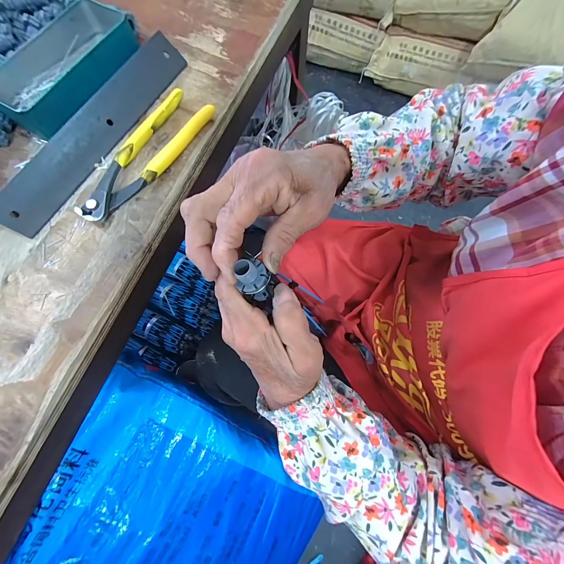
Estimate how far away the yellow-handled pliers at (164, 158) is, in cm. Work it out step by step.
Edges: (182, 91), (75, 212)
Physical size across the line of sight ≈ 16.1 cm
Apparent size = sqrt((182 - 75)^2 + (212 - 91)^2) = 162 px
Focal length ≈ 260 px
Depth = focal length * physical size / apparent size = 260 * 16.1 / 162 = 25.8 cm
